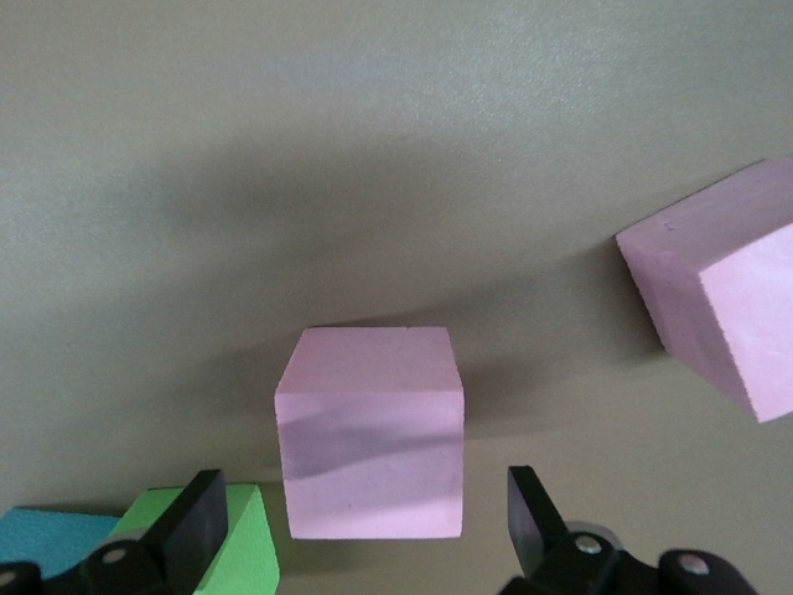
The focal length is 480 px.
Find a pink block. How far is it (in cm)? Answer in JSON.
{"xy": [371, 428], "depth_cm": 15.9}
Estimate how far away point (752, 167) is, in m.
0.183
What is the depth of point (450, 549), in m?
0.247
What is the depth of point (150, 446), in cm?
23.1
